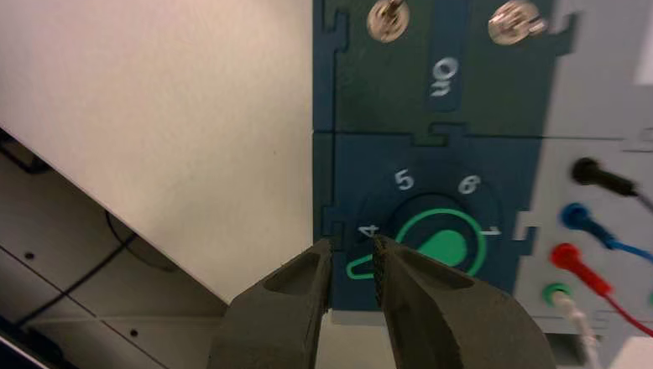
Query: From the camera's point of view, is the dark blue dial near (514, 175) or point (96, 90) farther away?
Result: point (96, 90)
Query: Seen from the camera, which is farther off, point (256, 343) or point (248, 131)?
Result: point (248, 131)
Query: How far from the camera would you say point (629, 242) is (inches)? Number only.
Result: 7.1
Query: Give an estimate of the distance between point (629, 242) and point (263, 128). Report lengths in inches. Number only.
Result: 9.1
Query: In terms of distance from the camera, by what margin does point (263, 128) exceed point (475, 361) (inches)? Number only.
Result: 7.6
